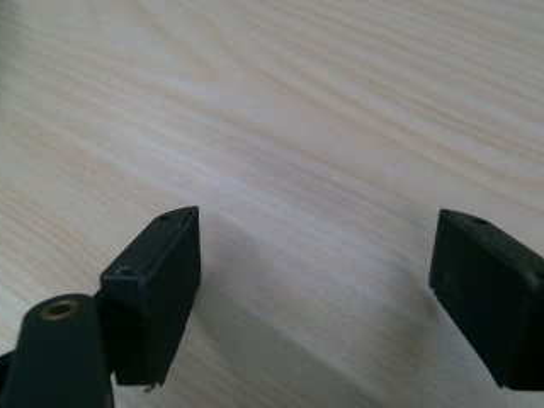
Point (31,102) lies at roughly 14 centimetres from the camera.
Straight-line distance, point (464,38) to point (303,28): 7 centimetres.
From the camera's viewpoint, the farther of point (29,187) and point (454,84) is point (454,84).
Judging by eye, point (386,334) is 10 centimetres from the camera.
